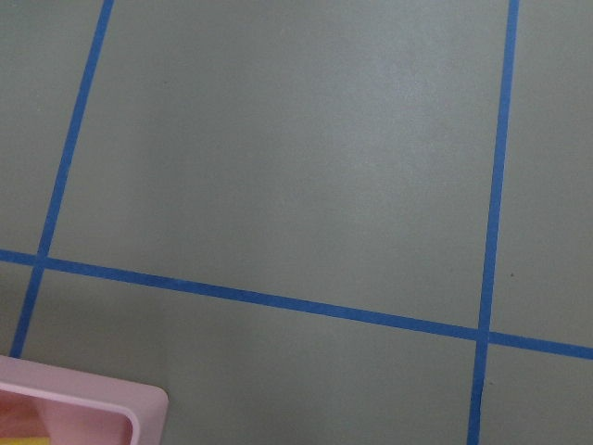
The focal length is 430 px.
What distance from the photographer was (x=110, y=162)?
15.60 inches

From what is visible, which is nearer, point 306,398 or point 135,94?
point 306,398

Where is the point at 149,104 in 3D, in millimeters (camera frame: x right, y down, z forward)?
(-140, -111, 406)

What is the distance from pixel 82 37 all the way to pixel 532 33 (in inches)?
17.55

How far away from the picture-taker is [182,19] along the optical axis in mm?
422

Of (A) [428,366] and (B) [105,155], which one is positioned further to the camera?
(B) [105,155]

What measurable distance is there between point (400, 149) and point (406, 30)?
0.12 m

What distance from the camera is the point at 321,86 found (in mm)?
412

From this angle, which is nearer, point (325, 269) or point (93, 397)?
point (93, 397)

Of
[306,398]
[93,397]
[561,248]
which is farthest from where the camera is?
[561,248]

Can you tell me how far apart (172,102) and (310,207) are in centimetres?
16.6

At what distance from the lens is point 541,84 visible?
0.42 meters

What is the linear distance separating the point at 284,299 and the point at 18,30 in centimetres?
37.0

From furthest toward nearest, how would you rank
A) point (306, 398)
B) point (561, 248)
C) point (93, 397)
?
point (561, 248)
point (306, 398)
point (93, 397)

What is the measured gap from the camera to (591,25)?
0.43 metres

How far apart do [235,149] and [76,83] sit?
0.17 meters

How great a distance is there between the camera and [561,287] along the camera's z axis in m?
0.38

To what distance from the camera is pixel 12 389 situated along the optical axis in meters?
0.27

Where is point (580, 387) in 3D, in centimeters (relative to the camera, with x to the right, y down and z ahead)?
(24.5, 14.4, 36.7)

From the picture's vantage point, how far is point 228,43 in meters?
0.42

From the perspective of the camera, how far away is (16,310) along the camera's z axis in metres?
0.37

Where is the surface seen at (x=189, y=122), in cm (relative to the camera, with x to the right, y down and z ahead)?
(-10.1, -9.3, 40.4)

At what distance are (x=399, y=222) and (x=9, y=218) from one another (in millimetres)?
354
